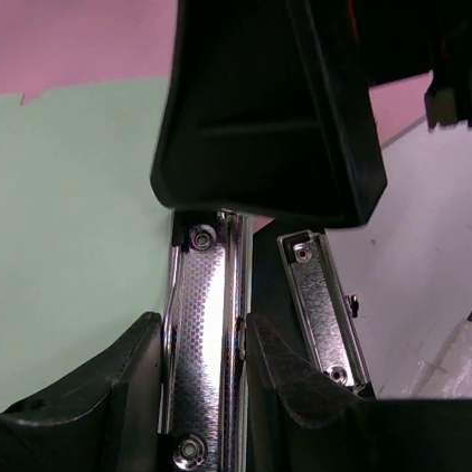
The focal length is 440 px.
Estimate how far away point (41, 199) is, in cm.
17.9
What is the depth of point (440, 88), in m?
0.100
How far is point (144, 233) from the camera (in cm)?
16.6
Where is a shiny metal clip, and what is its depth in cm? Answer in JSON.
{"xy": [210, 271], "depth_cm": 14.7}
